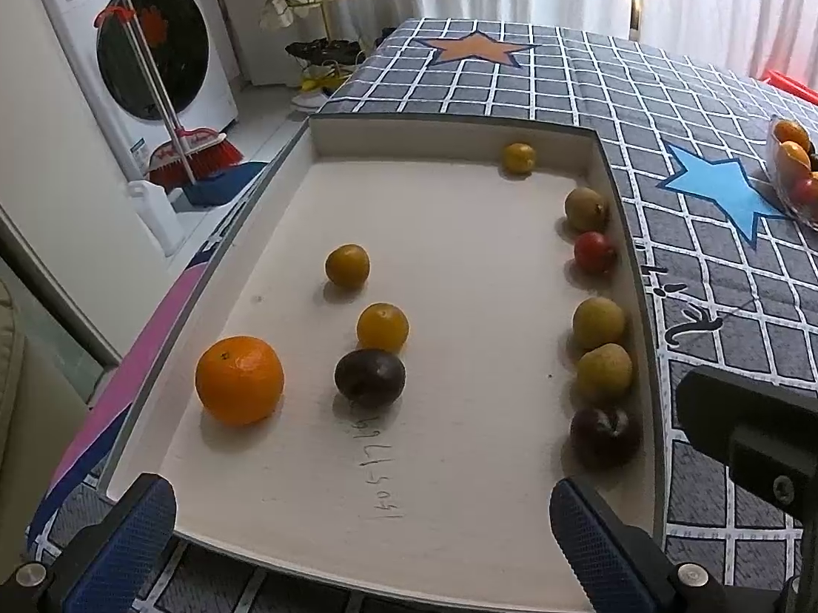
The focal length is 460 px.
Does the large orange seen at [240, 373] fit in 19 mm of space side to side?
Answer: nope
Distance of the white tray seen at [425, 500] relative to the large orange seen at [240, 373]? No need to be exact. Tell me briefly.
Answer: About 89 mm apart.
